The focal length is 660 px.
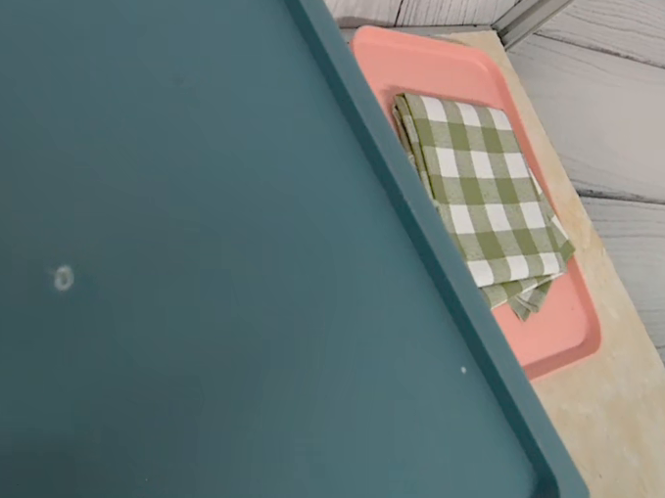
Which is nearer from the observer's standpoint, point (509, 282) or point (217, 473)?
point (217, 473)

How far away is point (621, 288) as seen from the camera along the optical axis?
2.280 ft

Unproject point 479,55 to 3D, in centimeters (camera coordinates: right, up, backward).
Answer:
(14.7, 18.2, -63.6)

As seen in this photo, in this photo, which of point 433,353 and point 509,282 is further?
point 509,282

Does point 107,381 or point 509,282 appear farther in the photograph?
point 509,282

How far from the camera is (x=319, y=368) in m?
0.15

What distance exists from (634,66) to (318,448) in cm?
67.7

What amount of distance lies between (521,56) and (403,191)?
650mm

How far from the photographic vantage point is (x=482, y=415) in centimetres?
16.9

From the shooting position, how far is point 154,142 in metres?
0.15

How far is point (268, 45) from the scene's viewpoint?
175 mm

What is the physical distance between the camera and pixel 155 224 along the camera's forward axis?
0.14 meters

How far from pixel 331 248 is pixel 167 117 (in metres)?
0.05

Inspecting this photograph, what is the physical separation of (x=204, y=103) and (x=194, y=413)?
0.07 metres

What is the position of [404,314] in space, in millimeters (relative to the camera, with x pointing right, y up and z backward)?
(19, -15, -168)

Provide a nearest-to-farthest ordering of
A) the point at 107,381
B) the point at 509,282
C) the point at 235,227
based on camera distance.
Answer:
the point at 107,381 → the point at 235,227 → the point at 509,282

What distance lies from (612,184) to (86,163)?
2.318 ft

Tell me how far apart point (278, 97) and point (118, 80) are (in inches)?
1.65

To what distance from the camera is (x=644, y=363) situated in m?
0.67

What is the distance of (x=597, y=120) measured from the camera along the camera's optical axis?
72.7cm

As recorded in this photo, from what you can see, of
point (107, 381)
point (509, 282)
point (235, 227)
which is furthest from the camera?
point (509, 282)

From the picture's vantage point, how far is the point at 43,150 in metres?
0.13

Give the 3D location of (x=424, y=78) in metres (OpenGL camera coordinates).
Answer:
(0.084, 0.143, -0.574)
